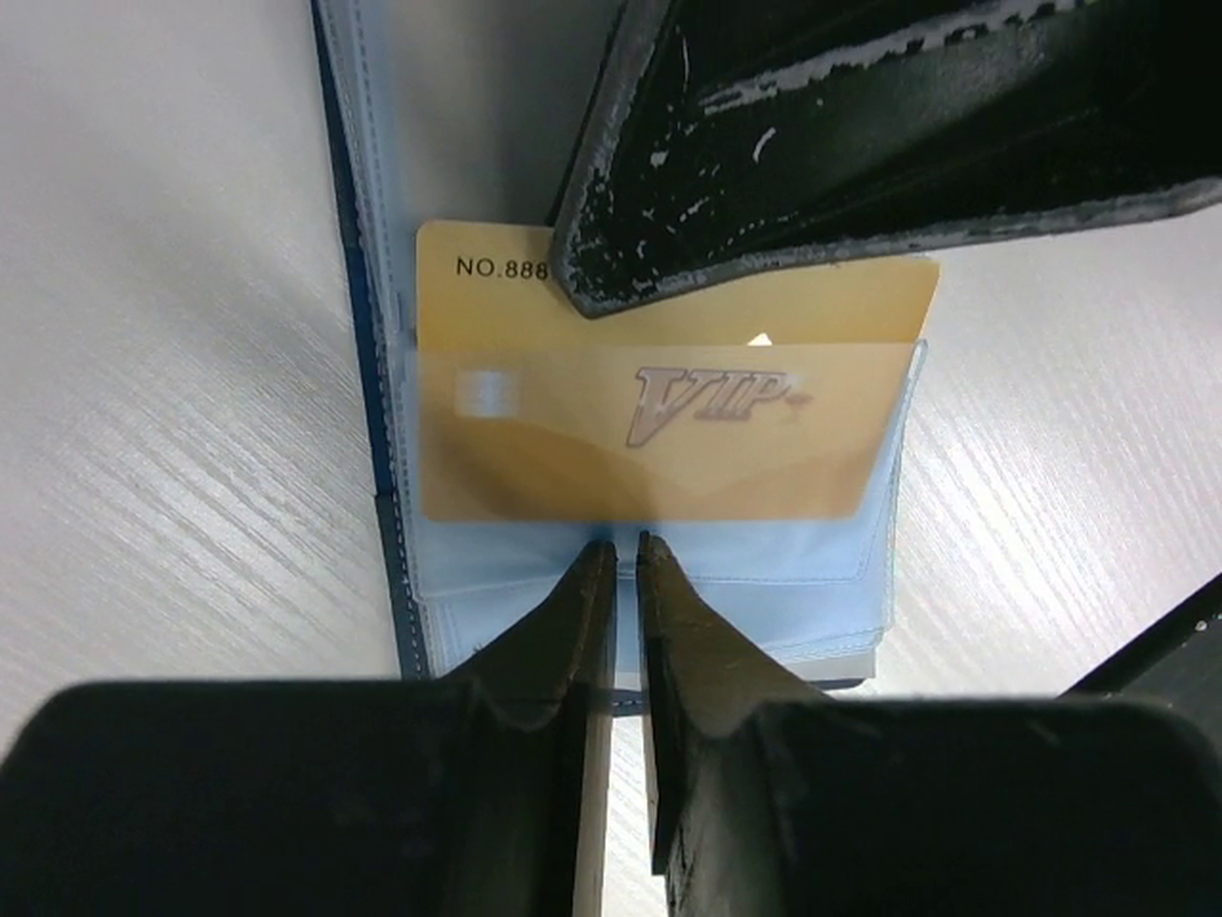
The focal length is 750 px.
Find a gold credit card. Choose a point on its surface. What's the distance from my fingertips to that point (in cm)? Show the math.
Where the fingertips would meet: at (625, 556), depth ≈ 14.9 cm
Gold credit card: at (736, 400), depth ≈ 13.6 cm
Forward = object depth − fingertip depth = 13.6 − 14.9 = -1.3 cm
Right of the fingertips ≈ 2.0 cm
Down from the fingertips ≈ -3.0 cm
Distance = √(forward² + right² + down²) = √((-1.3)² + 2.0² + (-3.0)²) = 3.8 cm
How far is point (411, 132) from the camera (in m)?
0.11
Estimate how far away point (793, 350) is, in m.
0.13
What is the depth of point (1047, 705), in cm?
3.3
